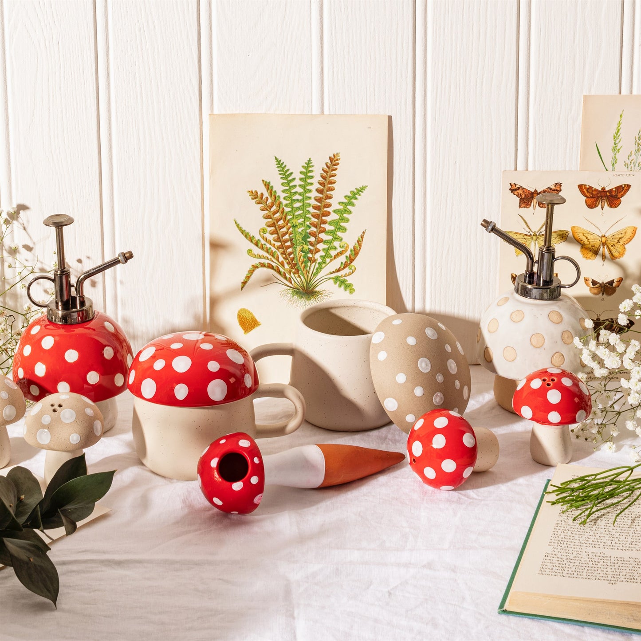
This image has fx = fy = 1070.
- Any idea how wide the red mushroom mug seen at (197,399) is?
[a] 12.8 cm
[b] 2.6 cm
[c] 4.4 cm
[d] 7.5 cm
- [a] 12.8 cm
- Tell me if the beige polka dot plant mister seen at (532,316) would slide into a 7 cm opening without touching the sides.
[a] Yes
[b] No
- [b] No
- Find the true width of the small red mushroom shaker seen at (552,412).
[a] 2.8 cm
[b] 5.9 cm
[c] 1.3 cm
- [b] 5.9 cm
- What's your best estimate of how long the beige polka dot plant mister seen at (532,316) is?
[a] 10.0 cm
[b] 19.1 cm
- [b] 19.1 cm
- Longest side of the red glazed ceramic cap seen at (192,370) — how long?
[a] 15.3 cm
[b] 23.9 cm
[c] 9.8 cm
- [c] 9.8 cm
